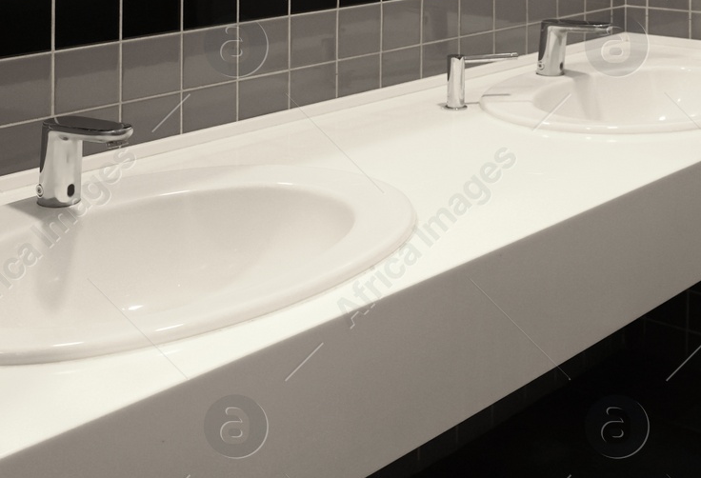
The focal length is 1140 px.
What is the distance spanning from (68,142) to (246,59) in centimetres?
48

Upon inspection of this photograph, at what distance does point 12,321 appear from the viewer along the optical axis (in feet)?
4.26

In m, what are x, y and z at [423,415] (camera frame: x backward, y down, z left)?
(-1.27, 0.20, -0.08)

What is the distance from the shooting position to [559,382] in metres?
2.77

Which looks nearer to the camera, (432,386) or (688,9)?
(432,386)

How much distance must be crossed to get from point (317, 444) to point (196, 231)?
47cm

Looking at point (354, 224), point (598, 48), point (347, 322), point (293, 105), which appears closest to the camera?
point (347, 322)

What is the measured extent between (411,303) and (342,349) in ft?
0.36

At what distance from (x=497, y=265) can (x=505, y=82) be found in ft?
3.19

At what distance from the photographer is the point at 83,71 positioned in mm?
1609

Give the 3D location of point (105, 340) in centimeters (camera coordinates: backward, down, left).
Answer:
(-104, 9, 22)

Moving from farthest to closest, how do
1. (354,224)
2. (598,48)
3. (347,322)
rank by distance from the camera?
(598,48) > (354,224) > (347,322)

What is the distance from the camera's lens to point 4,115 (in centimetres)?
153

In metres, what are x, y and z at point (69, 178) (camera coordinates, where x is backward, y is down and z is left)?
(-1.43, -0.07, 0.34)

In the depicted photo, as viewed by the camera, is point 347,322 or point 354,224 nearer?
point 347,322

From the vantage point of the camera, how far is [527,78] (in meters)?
2.26

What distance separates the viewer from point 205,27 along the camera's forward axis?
1.76 m

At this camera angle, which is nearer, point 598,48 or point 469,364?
point 469,364

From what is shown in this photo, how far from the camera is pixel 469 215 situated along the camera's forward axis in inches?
57.1

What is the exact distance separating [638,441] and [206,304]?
1621 millimetres

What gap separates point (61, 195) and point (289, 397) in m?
0.49

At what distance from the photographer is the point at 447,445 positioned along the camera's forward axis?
8.02 feet

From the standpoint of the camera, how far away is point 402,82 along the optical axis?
2.13 m
